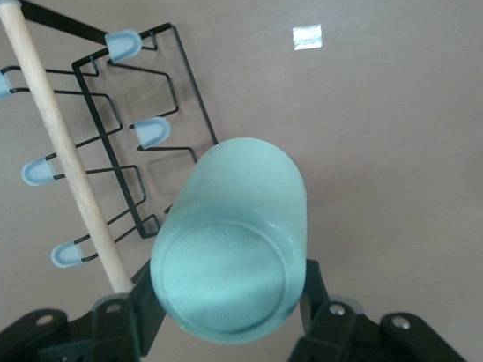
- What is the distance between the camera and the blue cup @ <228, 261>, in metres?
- From the viewpoint of this photo, the blue cup @ <228, 261> is 0.115 m away.
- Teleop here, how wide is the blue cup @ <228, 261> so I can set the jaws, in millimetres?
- The blue cup @ <228, 261> is roughly 53 mm across.
